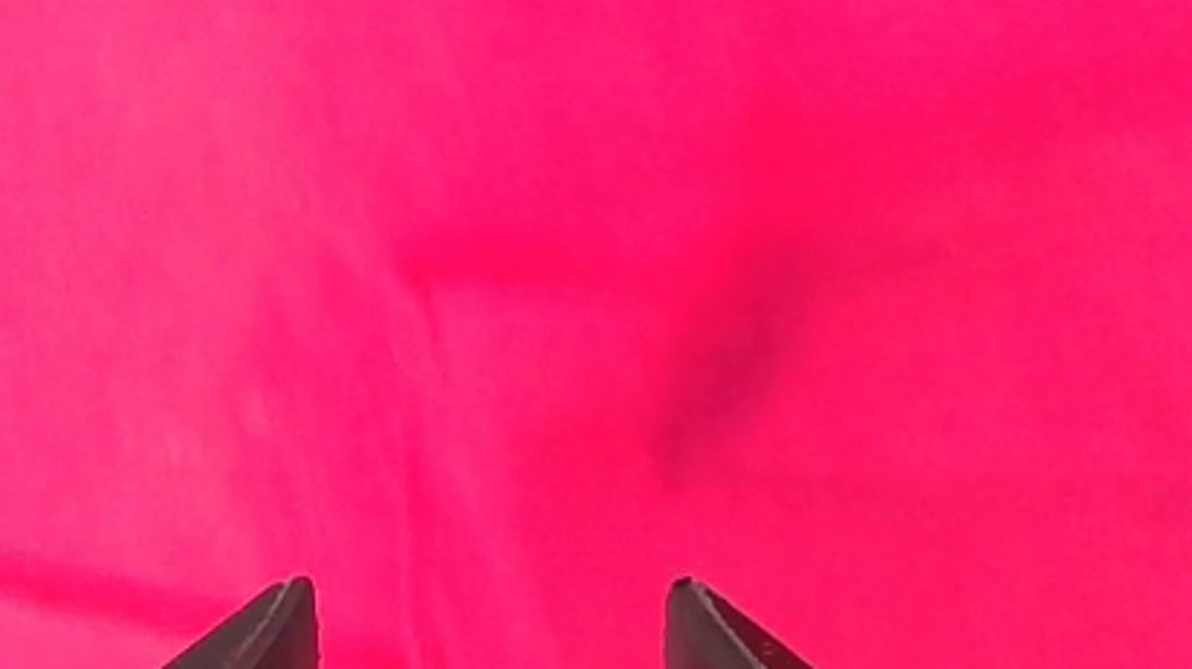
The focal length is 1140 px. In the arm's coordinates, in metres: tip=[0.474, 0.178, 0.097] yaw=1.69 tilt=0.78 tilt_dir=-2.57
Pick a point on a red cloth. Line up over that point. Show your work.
Red cloth: at (496, 195)
Where the gripper would land: (649, 497)
Gap right in the image ≈ -0.030 m
Gap up in the image ≈ 0.056 m
Image right, in the arm's axes = (cos(yaw), sin(yaw)) = (cos(1.69), sin(1.69)) = (-0.119, 0.993)
Image up, in the arm's axes = (-sin(yaw), cos(yaw)) = (-0.993, -0.119)
Move = gap right * image right + gap up * image up = -0.030 * (-0.119, 0.993) + 0.056 * (-0.993, -0.119) = (-0.052, -0.036) m
Goal = tip + move = (0.474, 0.178) + (-0.052, -0.036) = (0.422, 0.142) m
Distance to move = sqrt((-0.052)^2 + (-0.036)^2) = 0.063 m
Lined up before the move (within 0.02 m)? 0.063 >= 0.02, so no
